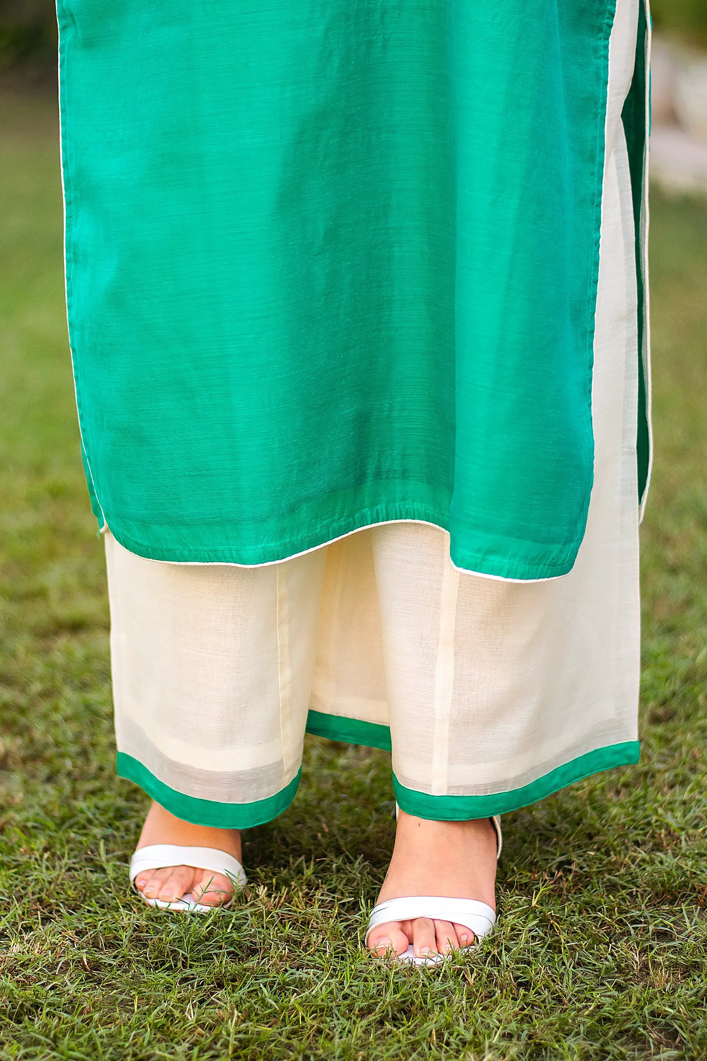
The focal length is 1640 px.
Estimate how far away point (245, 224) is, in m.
1.13
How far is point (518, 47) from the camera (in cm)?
109.3
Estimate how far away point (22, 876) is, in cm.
137.3
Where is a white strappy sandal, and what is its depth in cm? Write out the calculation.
Location: (437, 912)
Opposite edges: (366, 945), (499, 856)
Size in pixels = sqrt((499 - 366)**2 + (945 - 856)**2) = 160 px
True size ~ 12.5 cm
Depth = focal length * true size / size in pixels = 1640 * 12.5 / 160 = 128.1 cm
